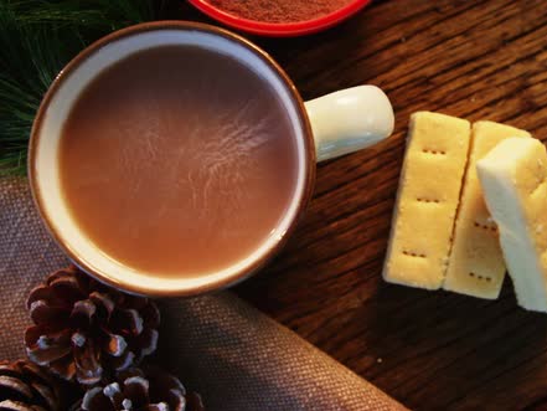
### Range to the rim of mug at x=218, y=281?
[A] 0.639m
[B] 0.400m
[B] 0.400m

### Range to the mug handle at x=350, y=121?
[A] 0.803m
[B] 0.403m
[B] 0.403m

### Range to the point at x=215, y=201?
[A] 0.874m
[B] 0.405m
[B] 0.405m

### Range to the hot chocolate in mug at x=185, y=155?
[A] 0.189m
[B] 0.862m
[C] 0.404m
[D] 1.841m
[C] 0.404m

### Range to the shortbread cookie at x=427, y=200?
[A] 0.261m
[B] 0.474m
[B] 0.474m

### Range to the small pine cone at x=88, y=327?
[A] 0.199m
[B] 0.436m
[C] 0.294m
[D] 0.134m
[B] 0.436m

